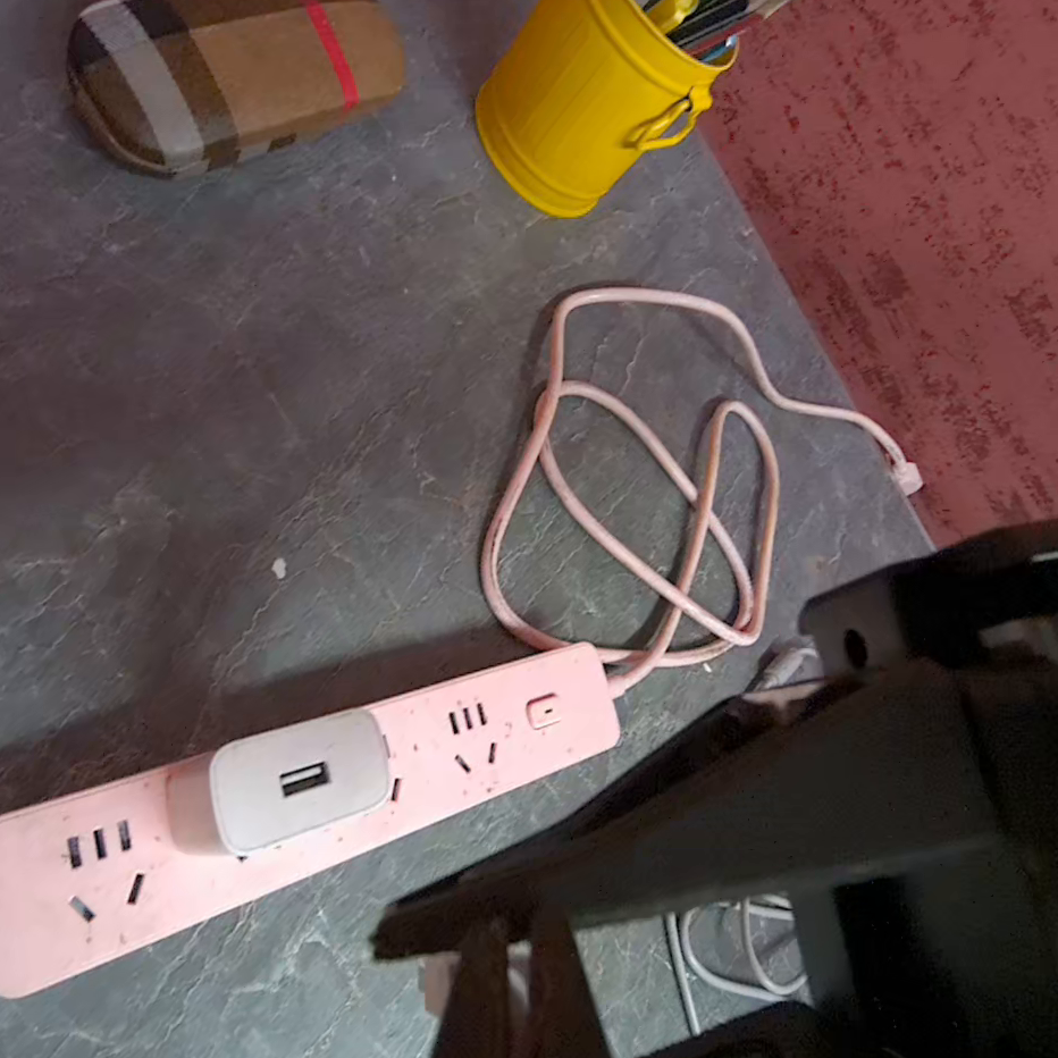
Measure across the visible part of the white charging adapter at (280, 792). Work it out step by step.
Real size ≈ 2.5 cm
Endpoints: (260, 735), (295, 834)
Size in pixels = sqrt((295 - 260)^2 + (834 - 735)^2) = 105 px
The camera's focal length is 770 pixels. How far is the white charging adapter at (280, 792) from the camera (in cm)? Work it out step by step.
Distance = focal length * real size / size in pixels = 770 * 2.5 / 105 = 18.3 cm
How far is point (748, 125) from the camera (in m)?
0.637
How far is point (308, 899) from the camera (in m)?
0.270
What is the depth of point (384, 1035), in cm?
27.0
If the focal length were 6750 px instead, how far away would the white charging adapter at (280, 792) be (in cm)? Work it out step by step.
Distance = focal length * real size / size in pixels = 6750 * 2.5 / 105 = 160.7 cm
